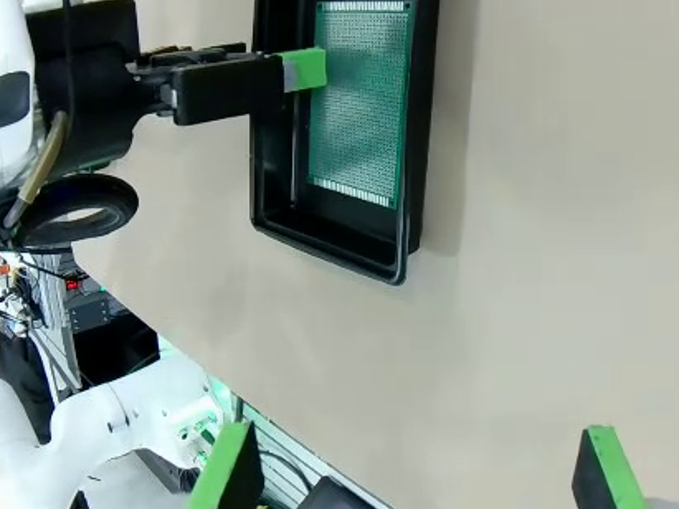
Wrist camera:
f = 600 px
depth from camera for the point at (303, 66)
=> 0.328 m
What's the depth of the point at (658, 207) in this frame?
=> 0.228 m
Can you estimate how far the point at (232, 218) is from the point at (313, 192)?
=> 0.116 m
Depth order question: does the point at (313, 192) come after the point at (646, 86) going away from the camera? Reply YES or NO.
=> YES
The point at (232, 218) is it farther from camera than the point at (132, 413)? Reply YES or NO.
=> NO
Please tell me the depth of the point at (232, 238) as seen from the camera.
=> 0.497 m
